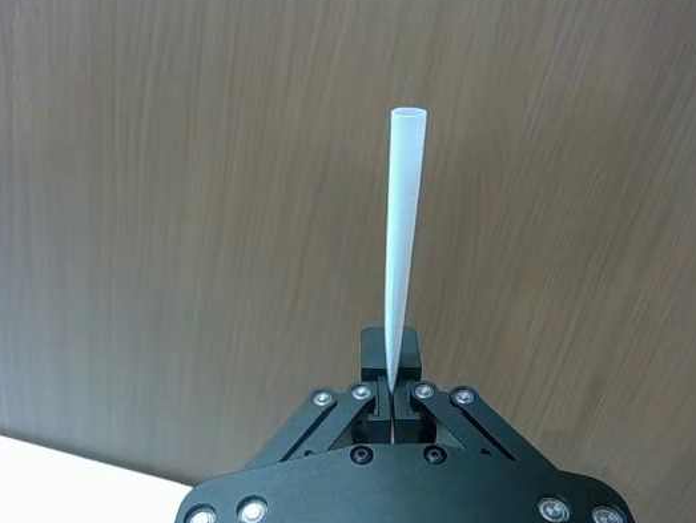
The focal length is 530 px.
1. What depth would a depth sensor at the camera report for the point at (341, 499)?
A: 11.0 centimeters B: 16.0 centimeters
A: 11.0 centimeters
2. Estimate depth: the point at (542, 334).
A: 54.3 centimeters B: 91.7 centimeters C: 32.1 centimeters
C: 32.1 centimeters
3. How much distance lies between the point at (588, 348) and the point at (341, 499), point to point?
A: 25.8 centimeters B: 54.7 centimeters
A: 25.8 centimeters
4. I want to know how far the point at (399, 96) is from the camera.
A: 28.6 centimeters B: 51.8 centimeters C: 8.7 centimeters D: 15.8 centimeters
A: 28.6 centimeters
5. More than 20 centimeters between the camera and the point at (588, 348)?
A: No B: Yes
B: Yes
